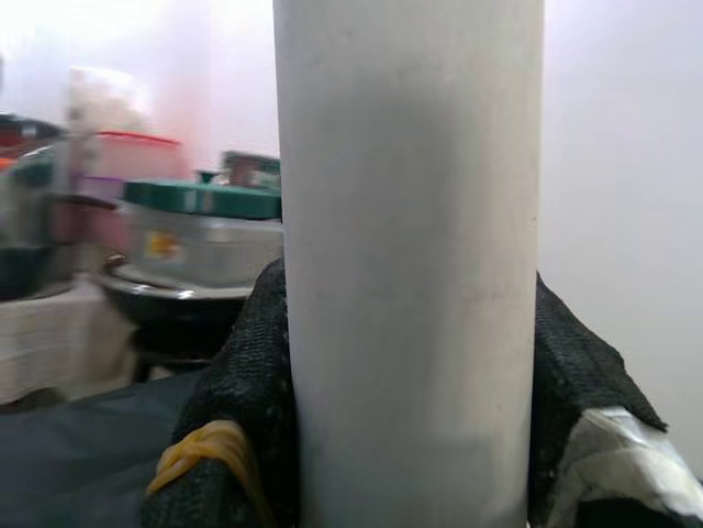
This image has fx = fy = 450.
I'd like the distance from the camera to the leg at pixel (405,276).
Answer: Depth: 5.3 cm.
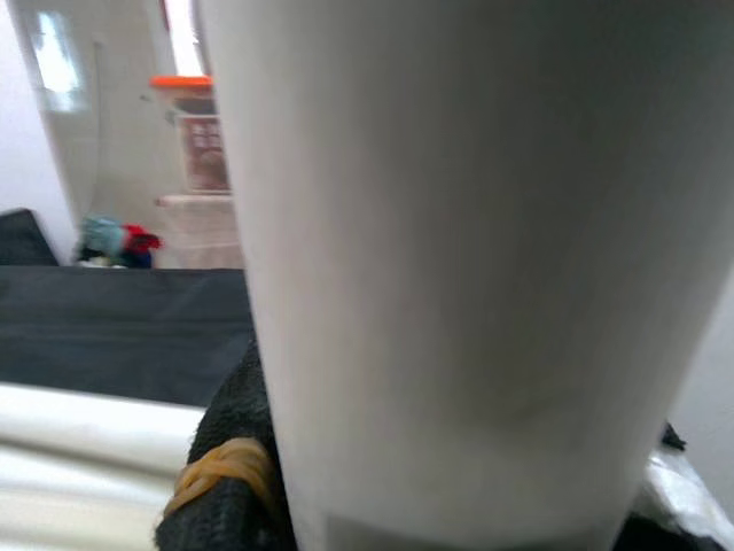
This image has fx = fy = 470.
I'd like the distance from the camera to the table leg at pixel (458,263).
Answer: Depth: 4.5 cm.
